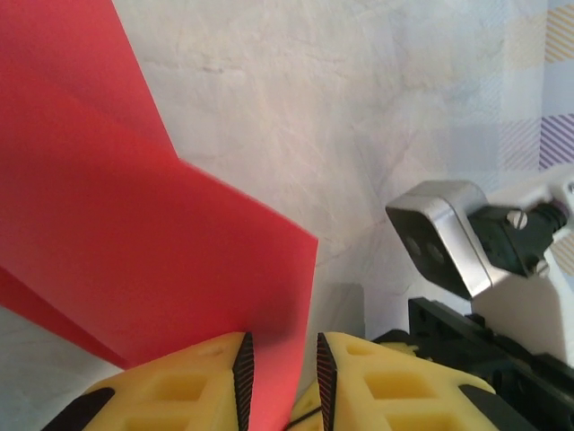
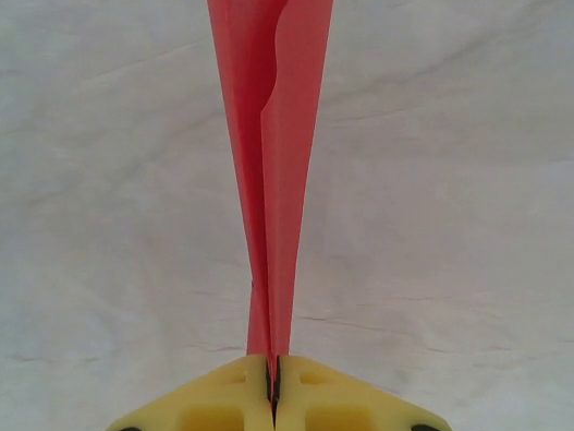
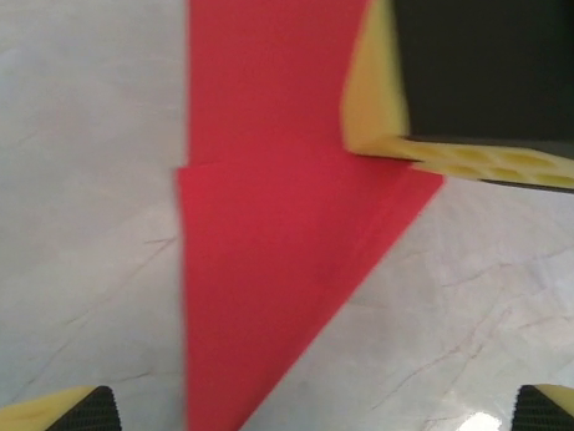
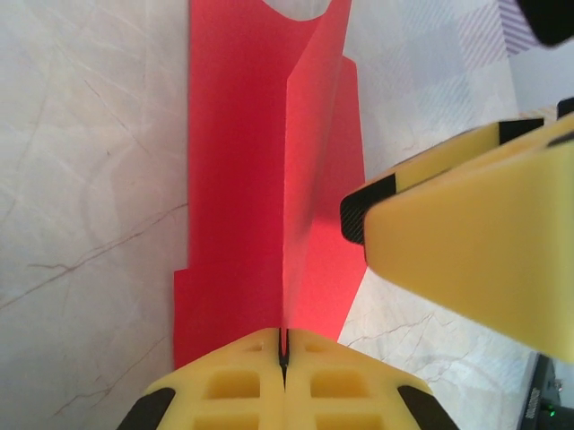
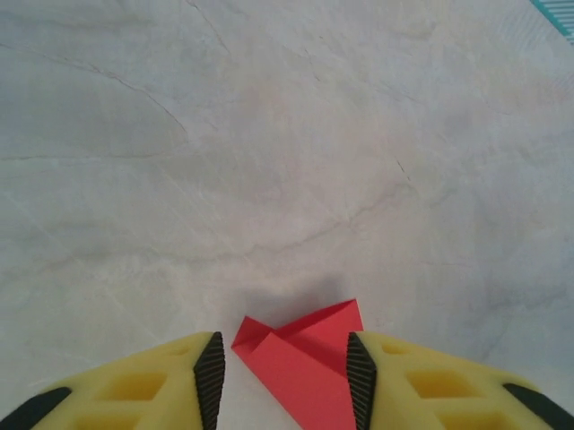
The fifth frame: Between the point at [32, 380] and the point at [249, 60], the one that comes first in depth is the point at [32, 380].
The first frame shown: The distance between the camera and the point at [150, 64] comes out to 3.8 inches.
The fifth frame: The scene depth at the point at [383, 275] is 9.7 inches.
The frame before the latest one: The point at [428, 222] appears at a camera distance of 2.5 inches.
